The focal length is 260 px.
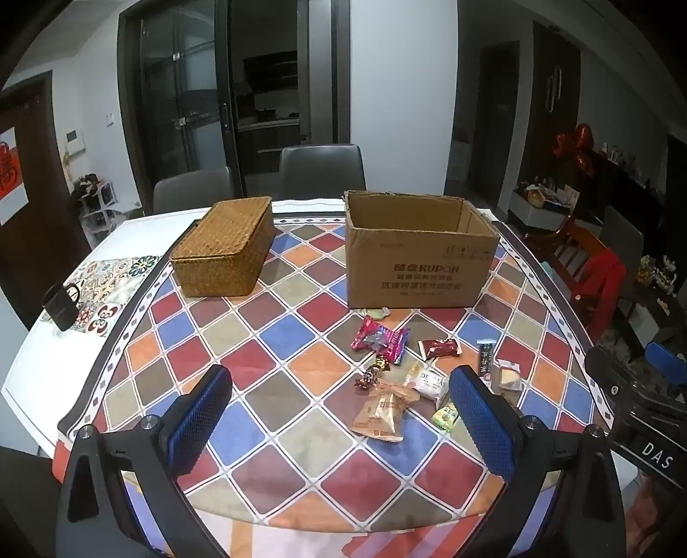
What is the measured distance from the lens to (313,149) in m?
1.065

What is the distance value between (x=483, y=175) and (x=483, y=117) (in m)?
0.824

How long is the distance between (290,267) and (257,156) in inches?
129.02

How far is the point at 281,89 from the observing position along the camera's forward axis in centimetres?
276.1

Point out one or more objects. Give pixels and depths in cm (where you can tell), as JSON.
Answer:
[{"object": "open cardboard box", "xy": [412, 253], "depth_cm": 35.9}, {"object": "dark red bar", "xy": [439, 348], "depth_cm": 35.6}, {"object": "black mug", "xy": [62, 305]}, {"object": "pink pack", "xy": [380, 339], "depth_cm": 36.0}, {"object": "woven lidded basket", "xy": [226, 247], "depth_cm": 42.4}]

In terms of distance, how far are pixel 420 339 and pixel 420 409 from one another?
117mm

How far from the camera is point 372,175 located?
4.758 feet

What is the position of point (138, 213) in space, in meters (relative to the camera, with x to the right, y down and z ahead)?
(-1.532, -0.596, 1.501)

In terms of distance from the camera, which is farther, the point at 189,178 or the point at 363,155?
the point at 363,155

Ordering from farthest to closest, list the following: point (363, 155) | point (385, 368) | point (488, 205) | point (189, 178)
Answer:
point (488, 205)
point (363, 155)
point (189, 178)
point (385, 368)

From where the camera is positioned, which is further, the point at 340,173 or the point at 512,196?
the point at 512,196

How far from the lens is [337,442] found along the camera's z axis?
275 mm

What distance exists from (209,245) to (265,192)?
2.700m

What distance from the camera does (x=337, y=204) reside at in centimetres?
77.3

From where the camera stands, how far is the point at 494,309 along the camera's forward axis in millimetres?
433

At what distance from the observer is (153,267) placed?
21.62 inches

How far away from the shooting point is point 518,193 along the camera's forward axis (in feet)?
6.586

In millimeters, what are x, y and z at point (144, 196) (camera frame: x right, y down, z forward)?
(-1476, -716, 1491)
